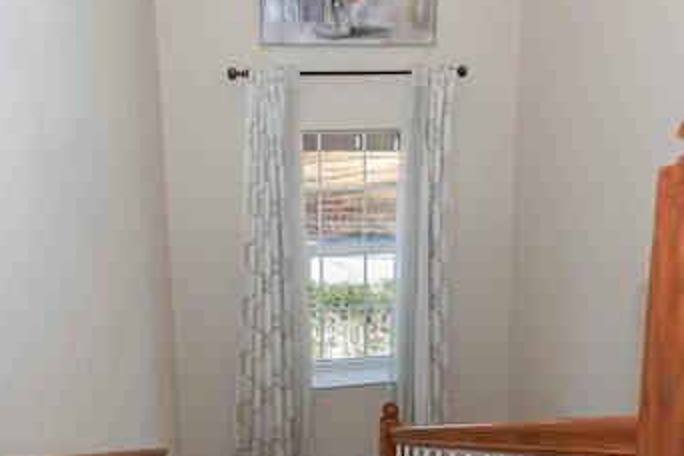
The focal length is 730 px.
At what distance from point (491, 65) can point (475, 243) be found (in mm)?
1015

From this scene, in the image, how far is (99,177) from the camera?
2.25 meters

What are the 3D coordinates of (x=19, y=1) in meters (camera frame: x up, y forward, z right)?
(0.47, 1.52, -0.68)

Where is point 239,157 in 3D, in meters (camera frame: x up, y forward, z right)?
(0.38, 3.95, -0.56)

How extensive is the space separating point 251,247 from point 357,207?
0.71 meters

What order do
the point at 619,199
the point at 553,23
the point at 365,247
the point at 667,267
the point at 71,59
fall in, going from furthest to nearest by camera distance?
1. the point at 365,247
2. the point at 553,23
3. the point at 619,199
4. the point at 71,59
5. the point at 667,267

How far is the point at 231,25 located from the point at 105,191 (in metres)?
1.76

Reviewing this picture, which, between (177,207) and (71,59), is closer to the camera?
(71,59)

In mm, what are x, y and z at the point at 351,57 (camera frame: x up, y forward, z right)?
(920, 3935, 48)

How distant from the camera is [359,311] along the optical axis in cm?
443

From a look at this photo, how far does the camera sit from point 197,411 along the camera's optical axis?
423 centimetres

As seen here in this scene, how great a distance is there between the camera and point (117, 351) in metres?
2.40

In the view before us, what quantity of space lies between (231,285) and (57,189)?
236cm

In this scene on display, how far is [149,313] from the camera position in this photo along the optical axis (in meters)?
3.09

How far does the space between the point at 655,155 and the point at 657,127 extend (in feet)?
0.35

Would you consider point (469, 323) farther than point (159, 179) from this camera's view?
Yes

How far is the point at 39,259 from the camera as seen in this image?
164 cm

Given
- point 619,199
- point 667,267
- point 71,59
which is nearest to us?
point 667,267

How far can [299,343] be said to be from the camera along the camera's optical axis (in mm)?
4148

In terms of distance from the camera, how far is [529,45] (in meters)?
3.95

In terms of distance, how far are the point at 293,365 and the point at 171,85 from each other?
168 centimetres

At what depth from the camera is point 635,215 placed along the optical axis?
294 centimetres

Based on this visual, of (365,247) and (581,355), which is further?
(365,247)
